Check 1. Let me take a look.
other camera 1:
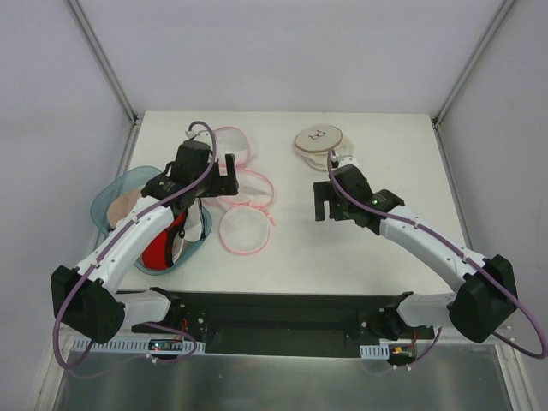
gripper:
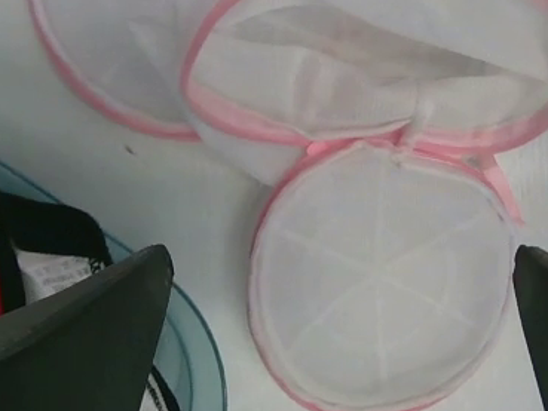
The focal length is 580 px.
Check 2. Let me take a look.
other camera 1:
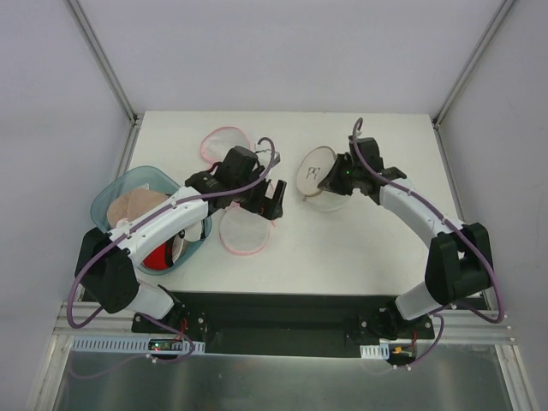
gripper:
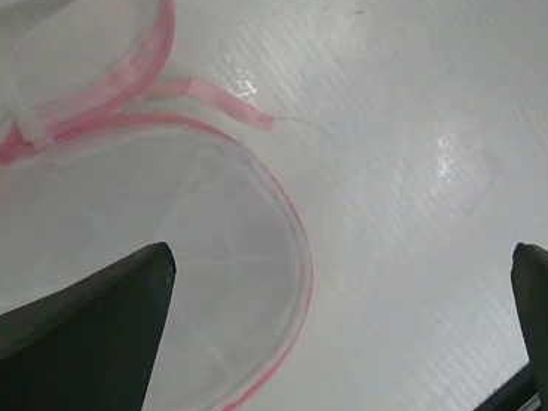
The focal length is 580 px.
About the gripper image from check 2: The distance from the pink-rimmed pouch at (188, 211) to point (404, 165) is 11.3 cm.
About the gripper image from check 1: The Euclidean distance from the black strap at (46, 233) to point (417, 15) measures 17.2 cm.
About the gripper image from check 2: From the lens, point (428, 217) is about 30.8 cm away.
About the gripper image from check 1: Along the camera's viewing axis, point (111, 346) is 11.9 cm out.
